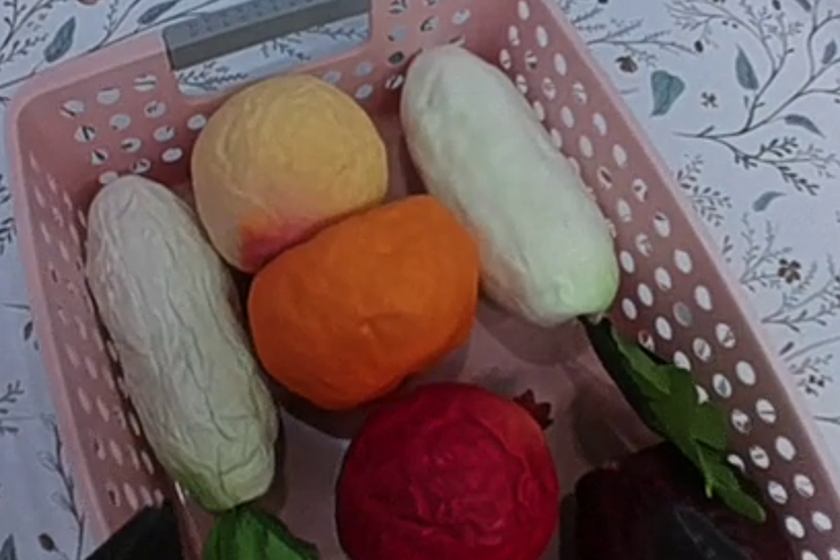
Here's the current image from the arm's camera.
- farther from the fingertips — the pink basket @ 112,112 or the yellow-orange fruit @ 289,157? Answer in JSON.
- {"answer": "pink basket"}
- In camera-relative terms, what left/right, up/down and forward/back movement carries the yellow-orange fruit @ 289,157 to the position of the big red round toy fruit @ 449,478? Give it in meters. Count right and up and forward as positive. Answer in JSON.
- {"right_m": 0.052, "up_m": -0.094, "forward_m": -0.042}
